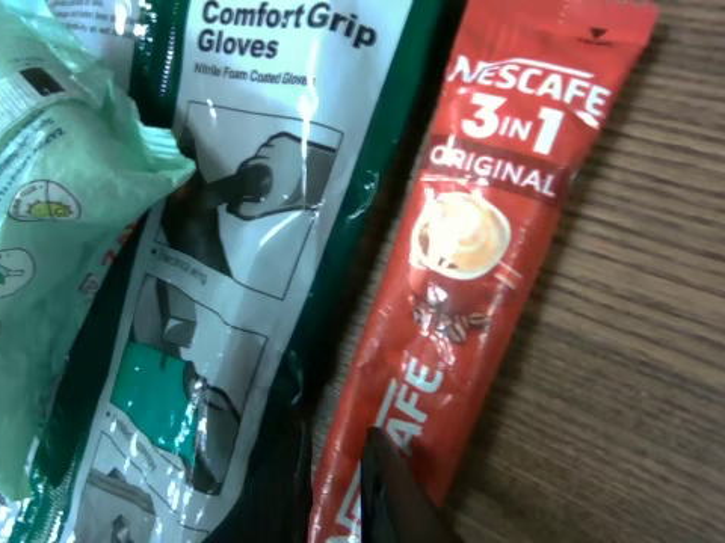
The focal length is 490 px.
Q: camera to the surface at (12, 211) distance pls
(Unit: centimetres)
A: Close to 9.1 centimetres.
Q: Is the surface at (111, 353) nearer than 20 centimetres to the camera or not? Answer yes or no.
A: Yes
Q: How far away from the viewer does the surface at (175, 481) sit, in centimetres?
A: The camera is 11.3 centimetres from the surface at (175, 481).
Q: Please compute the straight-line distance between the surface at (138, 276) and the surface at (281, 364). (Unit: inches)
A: Roughly 2.0 inches.
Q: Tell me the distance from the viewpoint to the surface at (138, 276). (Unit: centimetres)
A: The camera is 13.1 centimetres from the surface at (138, 276).
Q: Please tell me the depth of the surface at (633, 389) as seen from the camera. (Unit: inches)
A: Approximately 3.7 inches.
